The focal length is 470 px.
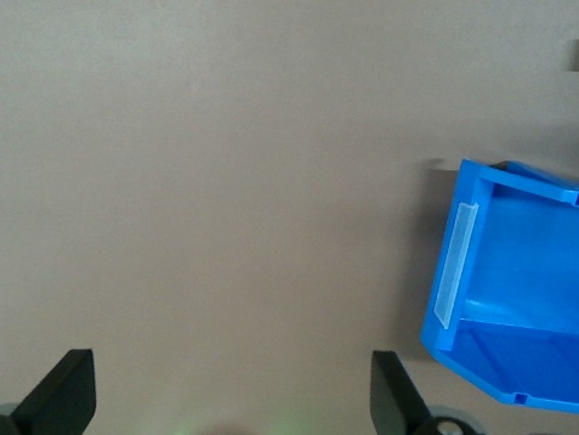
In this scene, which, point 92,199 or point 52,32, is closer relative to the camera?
point 52,32

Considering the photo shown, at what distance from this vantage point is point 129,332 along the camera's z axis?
676mm

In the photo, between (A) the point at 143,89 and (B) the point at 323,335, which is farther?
(B) the point at 323,335

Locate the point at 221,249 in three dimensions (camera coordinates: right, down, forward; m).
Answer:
(-0.093, 0.043, 0.635)

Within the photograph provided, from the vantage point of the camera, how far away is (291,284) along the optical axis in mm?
648

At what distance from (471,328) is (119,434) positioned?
552mm

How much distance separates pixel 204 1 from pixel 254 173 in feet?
0.703

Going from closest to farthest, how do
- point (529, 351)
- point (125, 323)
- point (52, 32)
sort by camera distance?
1. point (52, 32)
2. point (529, 351)
3. point (125, 323)

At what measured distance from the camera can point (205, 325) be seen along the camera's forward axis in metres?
0.670

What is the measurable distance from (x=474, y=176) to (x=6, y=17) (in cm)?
59.2

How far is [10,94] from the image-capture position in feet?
1.898

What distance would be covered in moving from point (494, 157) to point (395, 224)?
146 mm

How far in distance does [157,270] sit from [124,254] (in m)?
0.050

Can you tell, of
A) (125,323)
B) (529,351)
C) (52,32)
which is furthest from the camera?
(125,323)

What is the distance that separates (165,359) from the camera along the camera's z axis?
2.257ft

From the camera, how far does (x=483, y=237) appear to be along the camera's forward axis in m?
0.624

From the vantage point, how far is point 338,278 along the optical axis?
645 mm

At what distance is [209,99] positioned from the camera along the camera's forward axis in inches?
22.72

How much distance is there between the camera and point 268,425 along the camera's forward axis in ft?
2.358

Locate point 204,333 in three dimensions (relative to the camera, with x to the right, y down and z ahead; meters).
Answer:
(-0.123, 0.166, 0.674)

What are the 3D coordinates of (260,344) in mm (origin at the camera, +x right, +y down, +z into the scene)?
(-43, 181, 678)

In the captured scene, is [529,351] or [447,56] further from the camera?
[529,351]

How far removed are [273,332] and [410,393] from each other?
1.836 ft
